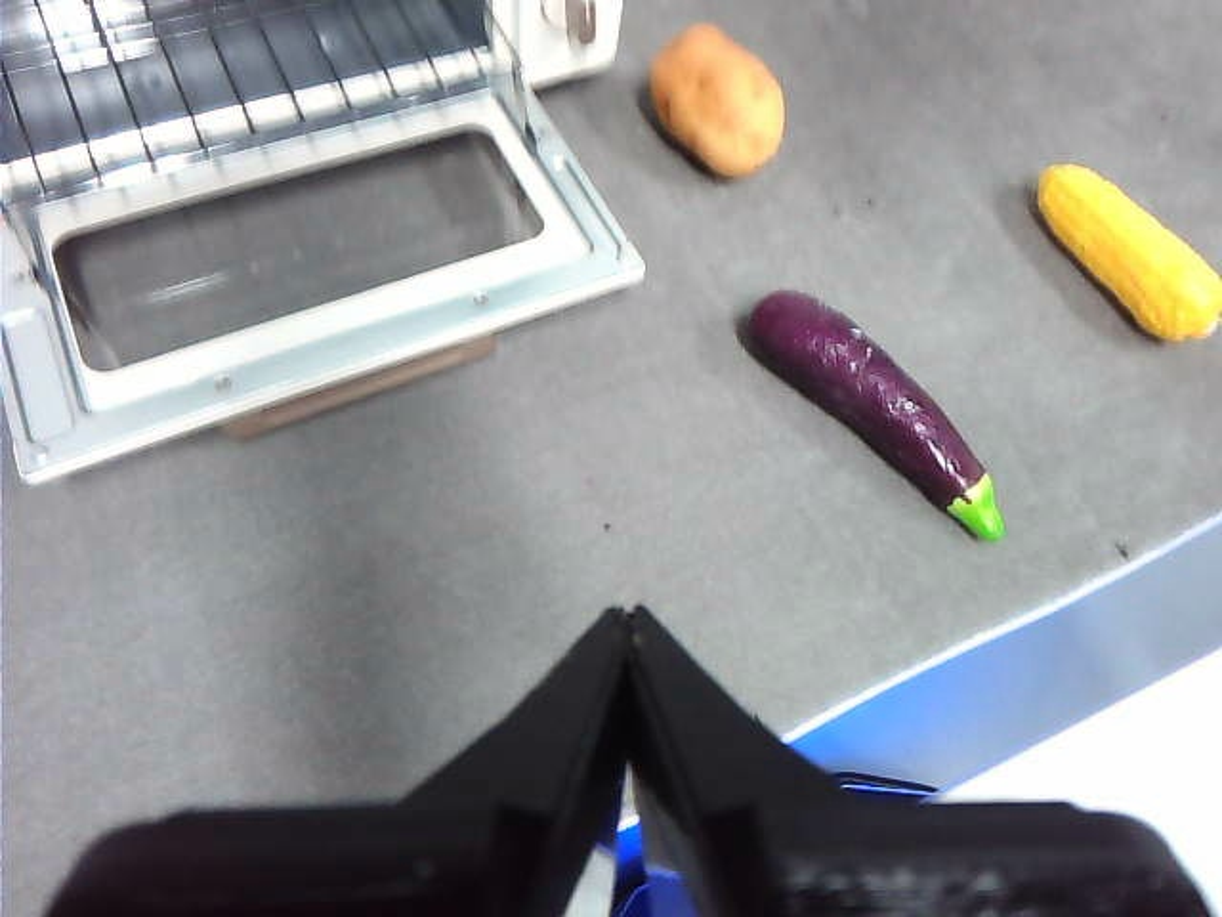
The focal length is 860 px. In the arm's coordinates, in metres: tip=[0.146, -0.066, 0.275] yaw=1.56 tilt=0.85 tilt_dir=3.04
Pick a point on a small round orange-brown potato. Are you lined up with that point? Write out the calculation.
Small round orange-brown potato: pixel (718, 100)
Spot straight below the gripper: (562, 834)
Error right in the picture ~ 0.073 m
Error up in the picture ~ 0.374 m
Picture right, in the arm's axes = (cos(yaw), sin(yaw)) = (cos(1.56), sin(1.56)) = (0.011, 1.000)
Picture up, in the arm's axes = (-sin(yaw), cos(yaw)) = (-1.000, 0.011)
Move = error right * picture right + error up * picture up = 0.073 * (0.011, 1.000) + 0.374 * (-1.000, 0.011) = (-0.373, 0.077) m
Target = tip + move = (0.146, -0.066) + (-0.373, 0.077) = (-0.227, 0.011) m
Length of the move = sqrt((-0.373)**2 + 0.077**2) = 0.381 m
Lined up (within 0.02 m)? 0.381 >= 0.02, so no
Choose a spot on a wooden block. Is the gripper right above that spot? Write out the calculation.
Wooden block: pixel (270, 419)
Spot straight below the gripper: (562, 834)
Error right in the picture ~ -0.147 m
Error up in the picture ~ 0.181 m
Picture right, in the arm's axes = (cos(yaw), sin(yaw)) = (cos(1.56), sin(1.56)) = (0.011, 1.000)
Picture up, in the arm's axes = (-sin(yaw), cos(yaw)) = (-1.000, 0.011)
Move = error right * picture right + error up * picture up = -0.147 * (0.011, 1.000) + 0.181 * (-1.000, 0.011) = (-0.183, -0.145) m
Target = tip + move = (0.146, -0.066) + (-0.183, -0.145) = (-0.037, -0.211) m
Length of the move = sqrt((-0.183)**2 + (-0.145)**2) = 0.233 m
Lined up (within 0.02 m)? 0.233 >= 0.02, so no
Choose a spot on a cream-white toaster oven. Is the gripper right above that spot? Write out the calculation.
Cream-white toaster oven: pixel (273, 201)
Spot straight below the gripper: (562, 834)
Error right in the picture ~ -0.169 m
Error up in the picture ~ 0.318 m
Picture right, in the arm's axes = (cos(yaw), sin(yaw)) = (cos(1.56), sin(1.56)) = (0.011, 1.000)
Picture up, in the arm's axes = (-sin(yaw), cos(yaw)) = (-1.000, 0.011)
Move = error right * picture right + error up * picture up = -0.169 * (0.011, 1.000) + 0.318 * (-1.000, 0.011) = (-0.320, -0.166) m
Target = tip + move = (0.146, -0.066) + (-0.320, -0.166) = (-0.174, -0.232) m
Length of the move = sqrt((-0.320)**2 + (-0.166)**2) = 0.360 m
Lined up (within 0.02 m)? 0.360 >= 0.02, so no
